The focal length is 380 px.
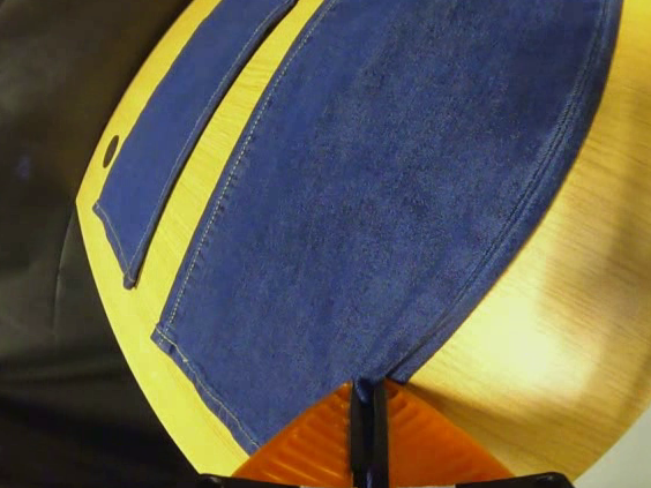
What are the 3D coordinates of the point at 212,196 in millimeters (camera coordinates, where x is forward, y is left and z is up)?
(229, 73, 34)

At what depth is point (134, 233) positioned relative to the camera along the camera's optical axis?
1.021 ft

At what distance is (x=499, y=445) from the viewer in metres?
0.095

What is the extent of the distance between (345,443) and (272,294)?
0.094 metres

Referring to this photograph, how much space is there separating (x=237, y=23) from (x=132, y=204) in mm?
229

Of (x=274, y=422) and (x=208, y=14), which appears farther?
(x=208, y=14)

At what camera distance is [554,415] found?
86mm

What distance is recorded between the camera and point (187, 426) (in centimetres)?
20.4

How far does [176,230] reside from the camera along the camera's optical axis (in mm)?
257

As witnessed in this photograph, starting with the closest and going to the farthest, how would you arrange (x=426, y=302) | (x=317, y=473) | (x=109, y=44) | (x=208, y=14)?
(x=317, y=473) < (x=426, y=302) < (x=208, y=14) < (x=109, y=44)

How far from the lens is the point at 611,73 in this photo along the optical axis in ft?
0.299

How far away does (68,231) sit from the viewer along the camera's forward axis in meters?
0.633

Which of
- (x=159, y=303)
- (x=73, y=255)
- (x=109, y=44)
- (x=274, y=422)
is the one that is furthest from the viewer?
(x=73, y=255)

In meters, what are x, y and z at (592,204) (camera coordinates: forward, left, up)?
(0.094, -0.083, 0.014)

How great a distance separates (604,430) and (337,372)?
102mm

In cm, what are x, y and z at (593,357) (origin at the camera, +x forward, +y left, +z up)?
(8.4, -7.8, -3.9)

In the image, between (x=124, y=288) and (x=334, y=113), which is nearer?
(x=334, y=113)

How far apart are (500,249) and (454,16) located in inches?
5.12

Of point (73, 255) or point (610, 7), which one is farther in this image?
point (73, 255)

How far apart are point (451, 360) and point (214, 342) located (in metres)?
0.137

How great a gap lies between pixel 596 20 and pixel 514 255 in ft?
0.395

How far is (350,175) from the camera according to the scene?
15.7cm

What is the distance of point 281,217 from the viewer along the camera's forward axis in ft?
0.592
